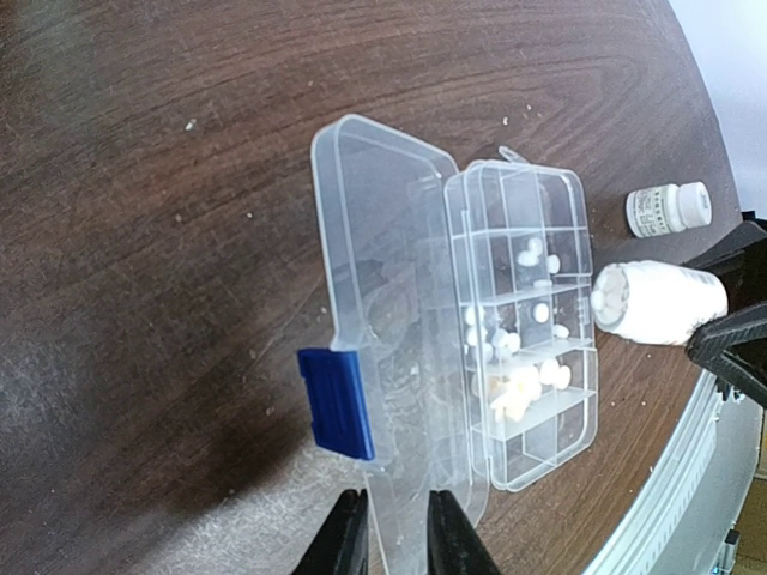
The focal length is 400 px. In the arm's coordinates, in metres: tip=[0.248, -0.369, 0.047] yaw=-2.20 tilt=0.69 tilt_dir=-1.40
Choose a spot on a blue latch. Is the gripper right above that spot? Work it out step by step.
Blue latch: pixel (331, 371)
Where the gripper would land: (340, 463)
Offset right in the picture ≈ -0.017 m
Offset up in the picture ≈ 0.037 m
Picture right, in the arm's axes = (cos(yaw), sin(yaw)) = (cos(-2.20), sin(-2.20)) = (-0.589, -0.808)
Picture up, in the arm's axes = (-sin(yaw), cos(yaw)) = (0.808, -0.589)
Move = offset right × picture right + offset up × picture up = -0.017 × (-0.589, -0.808) + 0.037 × (0.808, -0.589) = (0.040, -0.008) m
Target = tip + move = (0.248, -0.369) + (0.040, -0.008) = (0.288, -0.377) m
Length of the move = √(0.040² + (-0.008)²) = 0.041 m
Lined up (within 0.02 m)? 0.041 ≥ 0.02, so no
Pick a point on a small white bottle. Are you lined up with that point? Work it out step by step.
Small white bottle: pixel (672, 209)
Where the gripper would land: (340, 463)
Offset right in the picture ≈ 0.182 m
Offset up in the picture ≈ 0.112 m
Picture right, in the arm's axes = (cos(yaw), sin(yaw)) = (cos(-2.20), sin(-2.20)) = (-0.589, -0.808)
Picture up, in the arm's axes = (-sin(yaw), cos(yaw)) = (0.808, -0.589)
Move = offset right × picture right + offset up × picture up = 0.182 × (-0.589, -0.808) + 0.112 × (0.808, -0.589) = (-0.017, -0.213) m
Target = tip + move = (0.248, -0.369) + (-0.017, -0.213) = (0.231, -0.582) m
Length of the move = √((-0.017)² + (-0.213)²) = 0.214 m
Lined up (within 0.02 m)? 0.214 ≥ 0.02, so no
